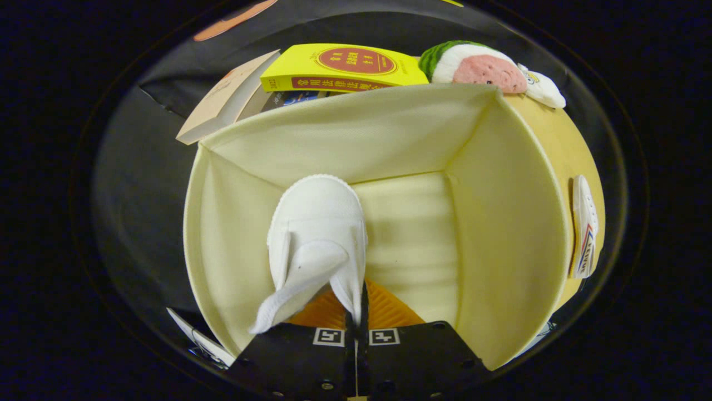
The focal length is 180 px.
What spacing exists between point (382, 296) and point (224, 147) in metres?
0.162

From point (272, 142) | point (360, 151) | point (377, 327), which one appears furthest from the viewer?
point (360, 151)

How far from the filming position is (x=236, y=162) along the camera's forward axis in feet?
0.367

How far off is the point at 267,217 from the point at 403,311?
5.66 inches

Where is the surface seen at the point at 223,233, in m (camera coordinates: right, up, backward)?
(-0.099, -0.024, -0.099)

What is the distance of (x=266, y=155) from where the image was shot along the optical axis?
0.115 metres

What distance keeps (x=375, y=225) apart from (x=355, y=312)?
12.0 centimetres

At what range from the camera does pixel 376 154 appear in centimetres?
13.5

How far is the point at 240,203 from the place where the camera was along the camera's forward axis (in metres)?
0.122

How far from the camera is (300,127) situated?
0.091m

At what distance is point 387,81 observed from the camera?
197 mm

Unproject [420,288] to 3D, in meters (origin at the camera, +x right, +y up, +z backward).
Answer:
(0.066, -0.107, -0.171)

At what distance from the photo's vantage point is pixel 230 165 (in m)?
0.108

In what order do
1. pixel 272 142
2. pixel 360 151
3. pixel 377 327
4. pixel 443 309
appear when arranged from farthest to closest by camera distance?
pixel 443 309 → pixel 360 151 → pixel 272 142 → pixel 377 327

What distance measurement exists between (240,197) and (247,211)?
1.5 cm

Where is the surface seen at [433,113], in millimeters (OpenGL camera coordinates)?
(43, 63, -88)

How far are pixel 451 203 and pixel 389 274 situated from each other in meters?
0.116

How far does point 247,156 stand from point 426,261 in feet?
0.672

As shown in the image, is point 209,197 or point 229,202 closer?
point 209,197

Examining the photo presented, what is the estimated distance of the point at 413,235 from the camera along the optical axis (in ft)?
0.618

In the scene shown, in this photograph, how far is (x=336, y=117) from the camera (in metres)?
0.087

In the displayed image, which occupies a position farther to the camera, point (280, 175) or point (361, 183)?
point (361, 183)

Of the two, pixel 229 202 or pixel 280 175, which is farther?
pixel 280 175
